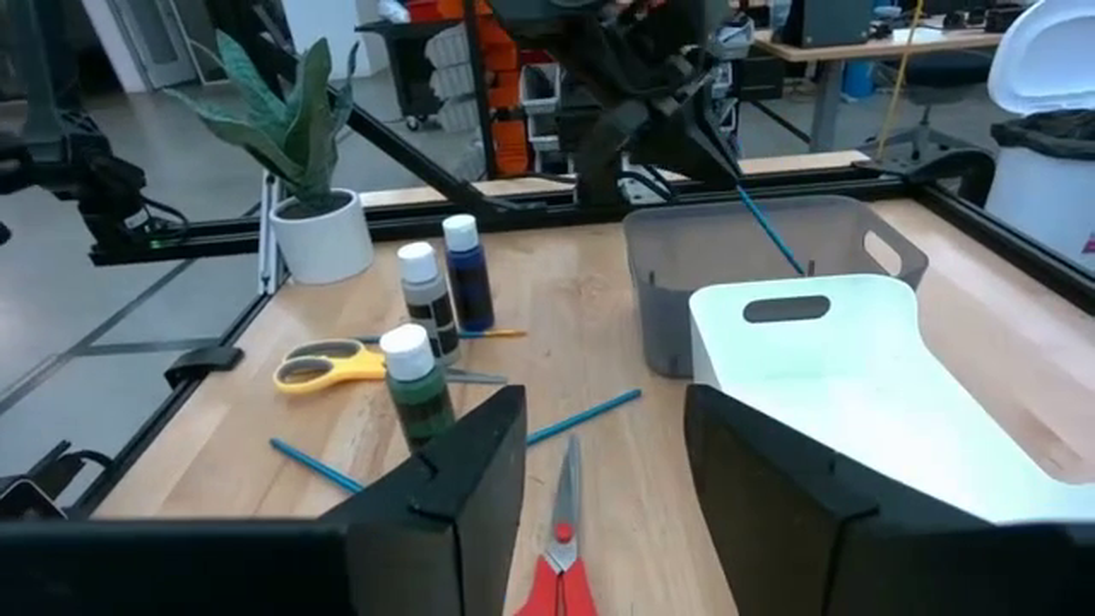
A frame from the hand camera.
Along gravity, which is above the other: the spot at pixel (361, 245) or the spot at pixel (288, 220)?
the spot at pixel (288, 220)
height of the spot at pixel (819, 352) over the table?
2.7 cm
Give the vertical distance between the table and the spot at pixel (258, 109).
17.5 cm
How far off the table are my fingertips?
20.0 cm
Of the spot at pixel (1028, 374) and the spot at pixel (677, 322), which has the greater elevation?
the spot at pixel (677, 322)
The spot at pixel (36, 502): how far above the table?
3.7 cm
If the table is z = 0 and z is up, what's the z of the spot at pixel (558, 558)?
0.0 cm
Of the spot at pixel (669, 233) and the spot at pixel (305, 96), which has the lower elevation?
the spot at pixel (669, 233)
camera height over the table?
27.6 cm
